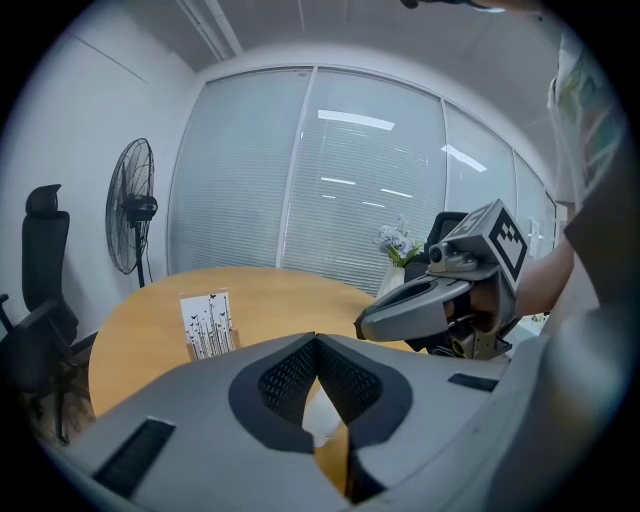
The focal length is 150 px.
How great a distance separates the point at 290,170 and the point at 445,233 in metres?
0.90

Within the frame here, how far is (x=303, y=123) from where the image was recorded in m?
0.83

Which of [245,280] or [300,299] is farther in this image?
[245,280]

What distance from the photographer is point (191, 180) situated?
3.033ft

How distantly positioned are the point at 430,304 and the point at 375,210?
3.029 ft

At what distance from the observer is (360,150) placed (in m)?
0.85

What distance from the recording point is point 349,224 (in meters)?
0.93

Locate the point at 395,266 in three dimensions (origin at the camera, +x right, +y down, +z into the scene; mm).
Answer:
(223, 32, 418)

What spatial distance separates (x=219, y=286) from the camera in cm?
54.1

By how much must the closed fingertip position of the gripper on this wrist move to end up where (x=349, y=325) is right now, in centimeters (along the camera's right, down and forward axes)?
(8.6, 17.0, 34.3)

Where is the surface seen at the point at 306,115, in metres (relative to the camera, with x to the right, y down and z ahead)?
(-0.094, -0.975, 0.819)

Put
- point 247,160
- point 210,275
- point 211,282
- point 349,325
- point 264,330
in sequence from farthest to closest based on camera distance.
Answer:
point 247,160, point 210,275, point 211,282, point 349,325, point 264,330

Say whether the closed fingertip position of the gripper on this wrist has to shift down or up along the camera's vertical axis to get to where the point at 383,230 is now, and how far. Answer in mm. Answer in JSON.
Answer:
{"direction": "up", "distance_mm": 125}

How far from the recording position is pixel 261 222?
3.093ft

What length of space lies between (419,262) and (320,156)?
33.24 inches

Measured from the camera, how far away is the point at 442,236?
1.461ft

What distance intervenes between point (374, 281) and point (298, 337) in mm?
958

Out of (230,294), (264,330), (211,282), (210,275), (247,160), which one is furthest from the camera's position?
(247,160)

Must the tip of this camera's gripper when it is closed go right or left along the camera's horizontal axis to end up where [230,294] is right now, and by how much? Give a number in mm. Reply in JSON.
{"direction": "left", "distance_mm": 341}

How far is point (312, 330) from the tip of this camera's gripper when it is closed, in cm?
33.5

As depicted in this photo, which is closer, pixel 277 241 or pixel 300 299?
pixel 300 299

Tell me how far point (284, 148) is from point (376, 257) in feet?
3.10

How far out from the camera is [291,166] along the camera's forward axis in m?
0.88

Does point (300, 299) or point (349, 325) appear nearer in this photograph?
point (349, 325)

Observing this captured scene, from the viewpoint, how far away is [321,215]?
927 millimetres

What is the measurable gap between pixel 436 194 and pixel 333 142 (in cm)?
80.1

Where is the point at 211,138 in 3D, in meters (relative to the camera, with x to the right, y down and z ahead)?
(-0.865, -0.938, 0.862)
